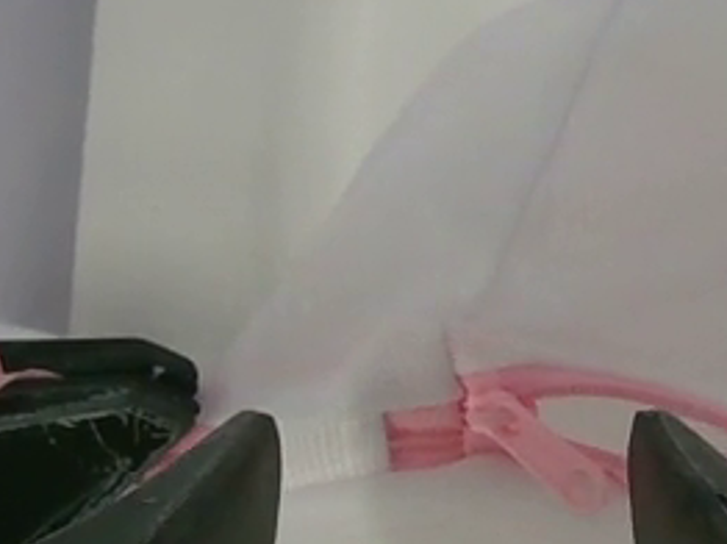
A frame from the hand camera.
### Of point x=170, y=517 and point x=18, y=309, which has the smaller depth? Answer in JSON.
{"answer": "point x=170, y=517"}

### Of point x=217, y=23 and point x=79, y=309, which has the smaller depth? Answer in JSON.
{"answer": "point x=217, y=23"}

### Of point x=381, y=20 and point x=234, y=176, which has the smaller depth? Answer in JSON.
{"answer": "point x=381, y=20"}

### Is point x=192, y=87 nearer than 100 cm to the camera or not? Answer in JSON.
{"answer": true}

### How far is point x=381, y=20 located from point x=18, y=309 in centimetres? Answer in JSON.
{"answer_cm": 45.6}

### Measure point x=234, y=176 to point x=79, y=309, straight line. Measure in centimetres. Answer in JSON.
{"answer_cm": 21.8}

### How far do you reckon point x=170, y=517 is from point x=217, y=23 in centimetres? Answer in JSON.
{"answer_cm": 58.4}

